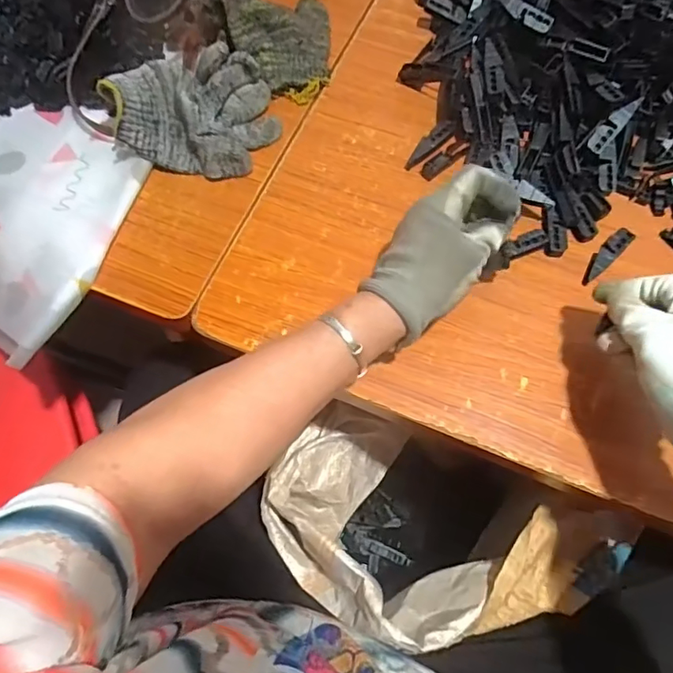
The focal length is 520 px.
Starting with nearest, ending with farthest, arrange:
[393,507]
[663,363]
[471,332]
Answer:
[663,363] < [471,332] < [393,507]

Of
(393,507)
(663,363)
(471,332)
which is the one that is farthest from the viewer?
(393,507)

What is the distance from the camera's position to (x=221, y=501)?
0.32 metres

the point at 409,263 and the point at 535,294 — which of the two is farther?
the point at 535,294

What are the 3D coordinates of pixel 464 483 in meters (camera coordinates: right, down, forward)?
(0.180, 0.208, 0.734)

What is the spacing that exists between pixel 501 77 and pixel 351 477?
16.76 inches

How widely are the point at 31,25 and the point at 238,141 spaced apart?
276mm

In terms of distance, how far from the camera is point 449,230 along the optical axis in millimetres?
370

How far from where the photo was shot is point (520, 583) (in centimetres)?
46.4

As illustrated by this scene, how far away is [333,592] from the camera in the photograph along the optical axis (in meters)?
0.51

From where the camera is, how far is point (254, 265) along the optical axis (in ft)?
1.51

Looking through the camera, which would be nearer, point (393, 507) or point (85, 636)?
point (85, 636)

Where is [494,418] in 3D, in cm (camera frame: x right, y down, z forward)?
(12.5, 6.5, 41.2)

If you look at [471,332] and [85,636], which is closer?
[85,636]

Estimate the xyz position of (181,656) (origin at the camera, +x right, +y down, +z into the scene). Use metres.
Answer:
(-0.071, 0.146, 0.237)

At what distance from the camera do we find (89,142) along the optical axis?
51.1cm

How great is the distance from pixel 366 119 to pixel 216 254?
0.21 m

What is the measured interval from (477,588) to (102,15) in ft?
2.19

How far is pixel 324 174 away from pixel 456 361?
0.719 ft

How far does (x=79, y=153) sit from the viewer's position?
503 mm

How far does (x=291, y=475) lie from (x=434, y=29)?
1.637ft

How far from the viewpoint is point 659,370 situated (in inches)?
12.52

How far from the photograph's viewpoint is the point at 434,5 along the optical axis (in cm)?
54.6
